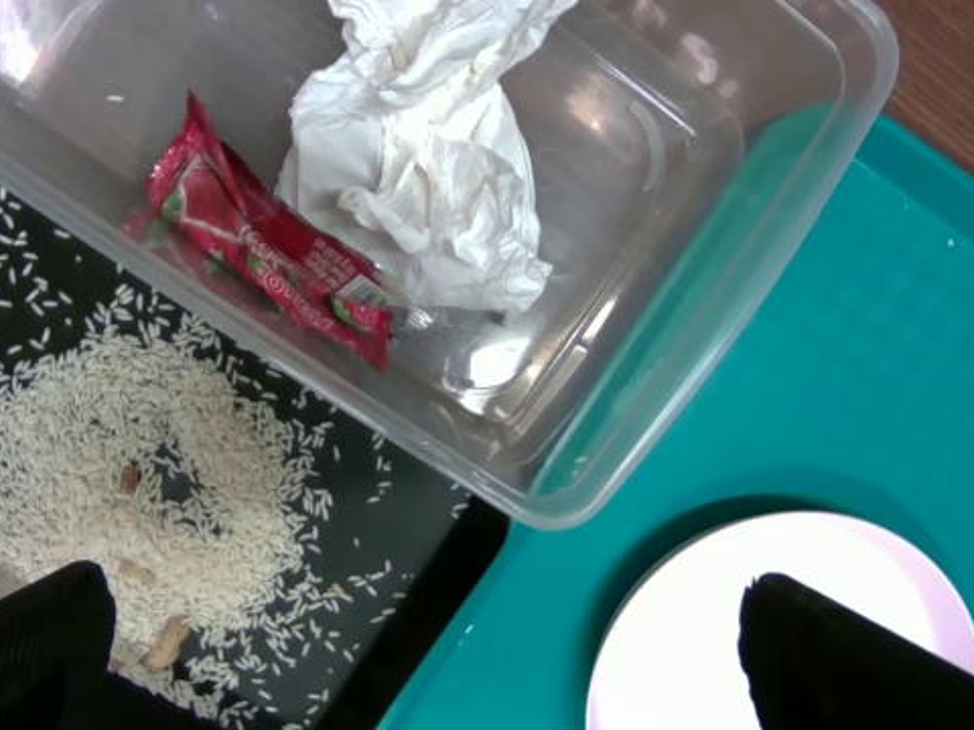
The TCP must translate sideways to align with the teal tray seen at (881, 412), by twenty-one centimetres to the right.
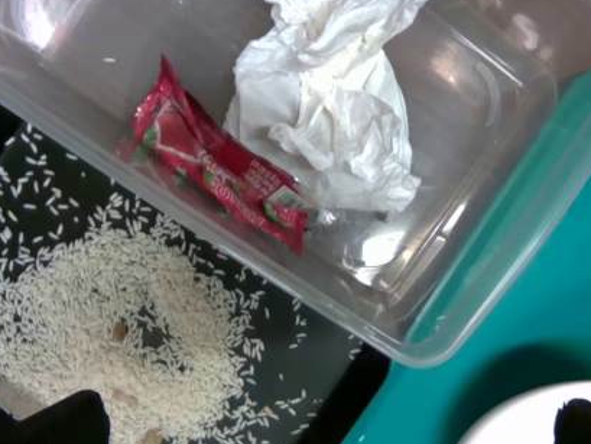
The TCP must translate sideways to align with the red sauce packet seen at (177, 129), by eight centimetres to the left.
